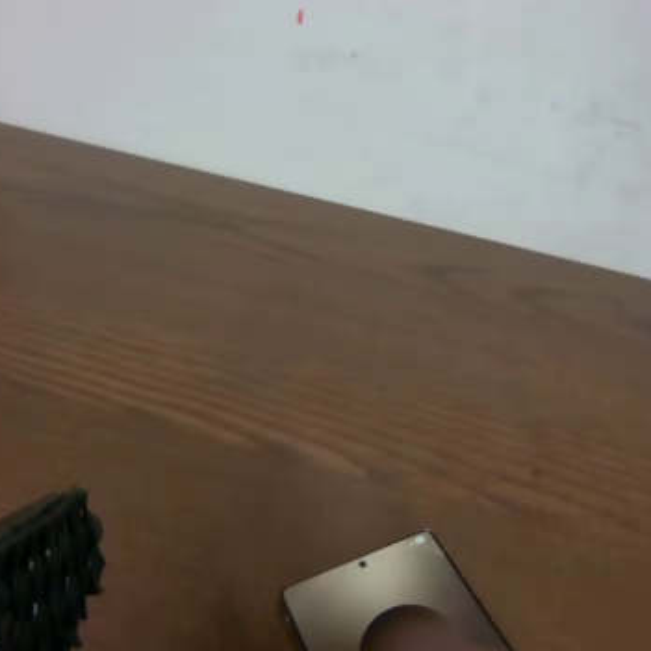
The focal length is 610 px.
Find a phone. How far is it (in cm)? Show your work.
Location: (392, 601)
Edge pixels: (284, 590), (472, 590)
Size in the image = 472 - 284 = 188 px
Real size ≈ 8.1 cm
Distance from the camera = focal length · real size / size in the image = 610 · 8.1 / 188 = 26.3 cm
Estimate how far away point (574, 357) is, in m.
0.464
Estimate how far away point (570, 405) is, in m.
0.412
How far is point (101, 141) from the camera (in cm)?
62.9
